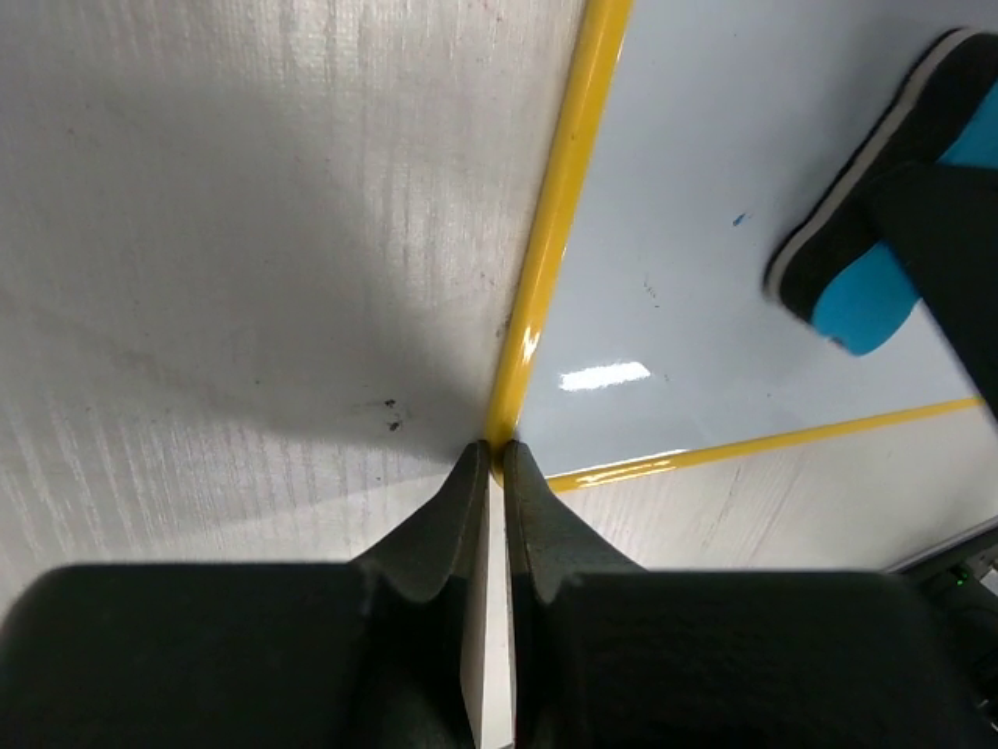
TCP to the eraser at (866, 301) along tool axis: 2.8 cm.
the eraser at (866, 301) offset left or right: Right 9.9 cm.
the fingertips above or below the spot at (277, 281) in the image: Below.
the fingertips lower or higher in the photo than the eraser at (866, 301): Lower.
